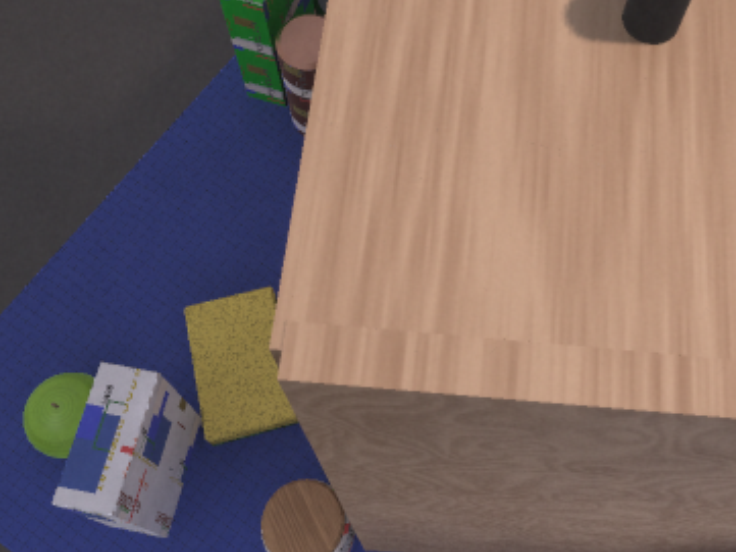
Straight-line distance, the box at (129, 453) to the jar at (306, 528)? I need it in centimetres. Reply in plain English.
12.9 cm or so.
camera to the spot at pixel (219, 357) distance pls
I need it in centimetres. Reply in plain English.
Its depth is about 83.7 cm.
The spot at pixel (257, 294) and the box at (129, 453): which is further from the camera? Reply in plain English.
The spot at pixel (257, 294) sits farther back.
